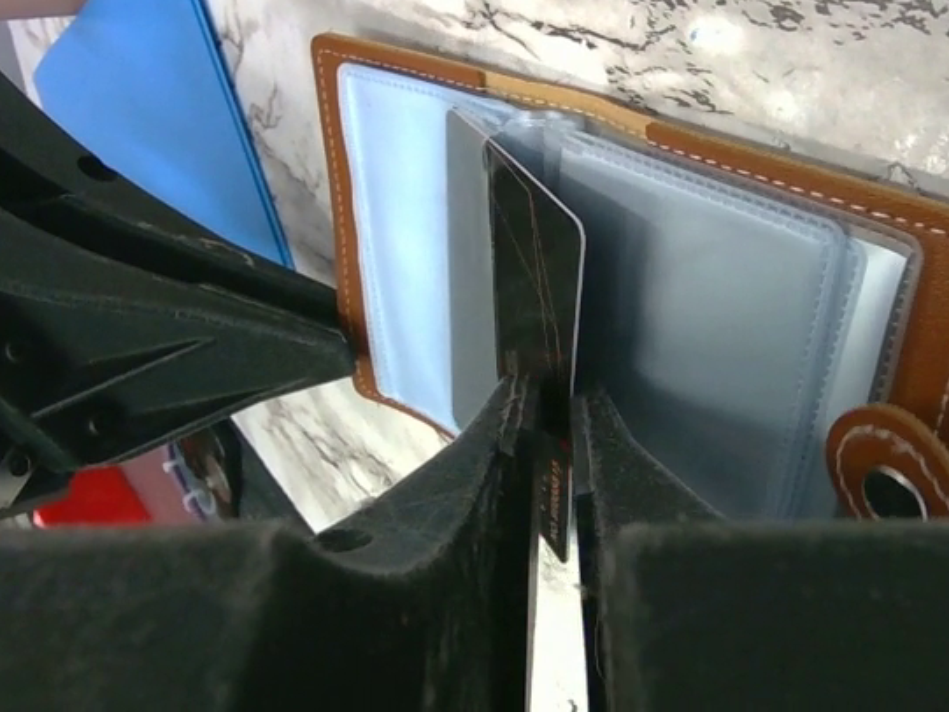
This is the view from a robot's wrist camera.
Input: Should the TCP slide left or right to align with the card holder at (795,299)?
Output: right
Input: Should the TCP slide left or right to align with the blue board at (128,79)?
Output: left
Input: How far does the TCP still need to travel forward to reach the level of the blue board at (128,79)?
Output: 19.0 cm
